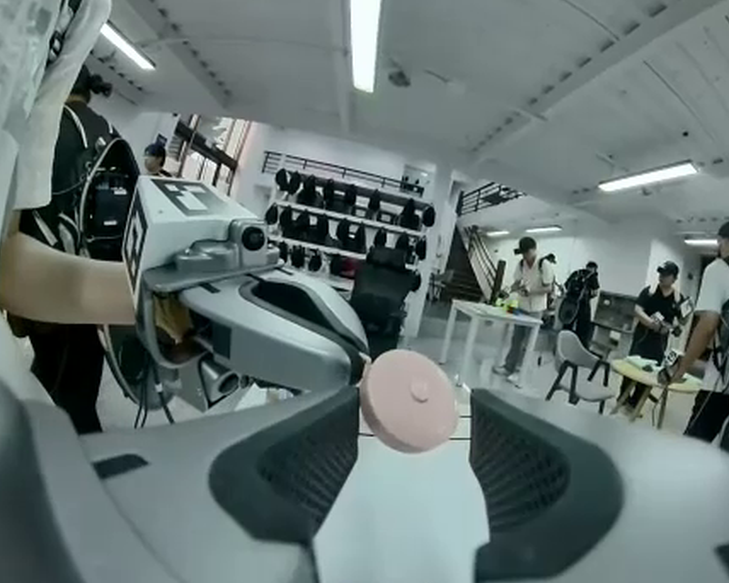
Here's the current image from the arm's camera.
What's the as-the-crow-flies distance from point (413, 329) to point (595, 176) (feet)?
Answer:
roughly 11.9 feet
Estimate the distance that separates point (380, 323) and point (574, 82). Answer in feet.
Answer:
roughly 8.6 feet
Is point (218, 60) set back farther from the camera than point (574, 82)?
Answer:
yes
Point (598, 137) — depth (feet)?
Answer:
roughly 6.0 feet
